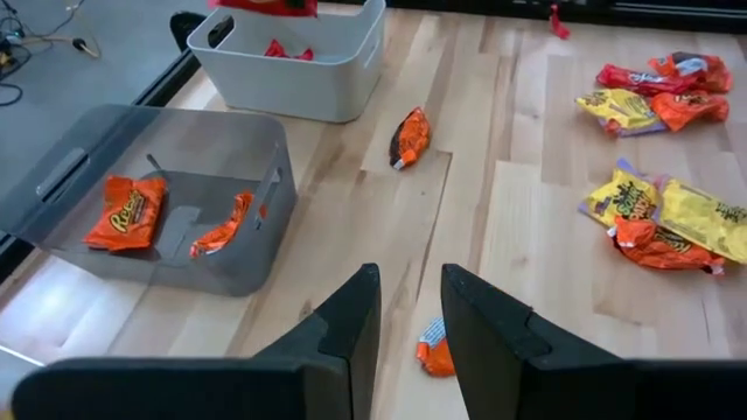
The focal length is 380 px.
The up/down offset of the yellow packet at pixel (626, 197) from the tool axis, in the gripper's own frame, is 43 millimeters down.
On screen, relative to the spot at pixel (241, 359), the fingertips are higher.
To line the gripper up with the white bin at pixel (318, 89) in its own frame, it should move 71 millimeters left and 43 millimeters up.
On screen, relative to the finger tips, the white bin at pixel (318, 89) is higher.
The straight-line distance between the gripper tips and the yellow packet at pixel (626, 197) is 303 millimeters.
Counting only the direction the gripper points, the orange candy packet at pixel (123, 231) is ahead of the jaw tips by 209 millimeters.
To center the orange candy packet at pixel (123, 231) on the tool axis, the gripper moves 236 millimeters left and 73 millimeters down.
